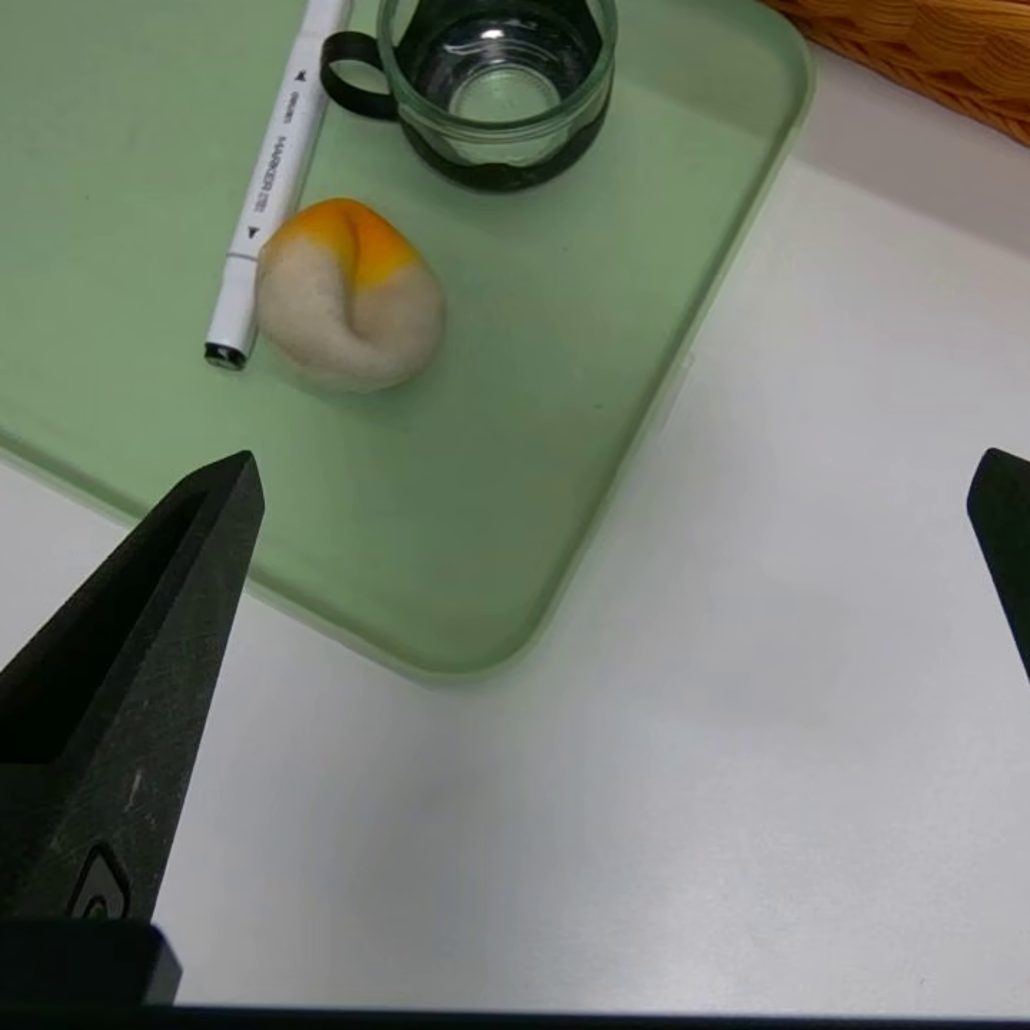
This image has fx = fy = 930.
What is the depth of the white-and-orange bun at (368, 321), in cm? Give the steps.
Physical size ≈ 6.0 cm
Edge pixels: (279, 232), (418, 371)
Size in pixels = √((418 − 279)² + (371 − 232)²) = 197 px
Distance from the camera = focal length × physical size / size in pixels = 930 × 6.0 / 197 = 28.3 cm
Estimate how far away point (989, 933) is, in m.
0.288
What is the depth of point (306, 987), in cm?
29.1
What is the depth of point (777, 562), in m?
0.311
